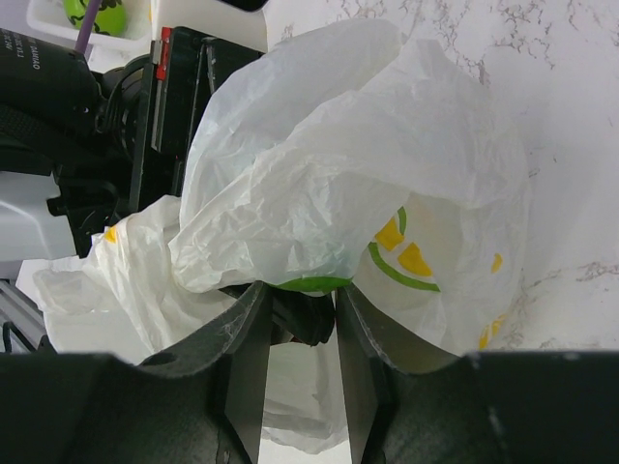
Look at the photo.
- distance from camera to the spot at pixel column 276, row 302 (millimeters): 147
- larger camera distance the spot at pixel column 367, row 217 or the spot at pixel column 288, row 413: spot at pixel column 288, row 413
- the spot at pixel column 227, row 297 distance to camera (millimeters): 163
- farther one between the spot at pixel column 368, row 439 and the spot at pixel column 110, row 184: spot at pixel column 110, row 184
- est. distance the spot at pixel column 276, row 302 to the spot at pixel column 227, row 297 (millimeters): 27
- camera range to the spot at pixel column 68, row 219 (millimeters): 238
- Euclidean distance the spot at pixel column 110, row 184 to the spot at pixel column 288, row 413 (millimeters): 172
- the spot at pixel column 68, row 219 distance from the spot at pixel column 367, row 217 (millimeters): 203
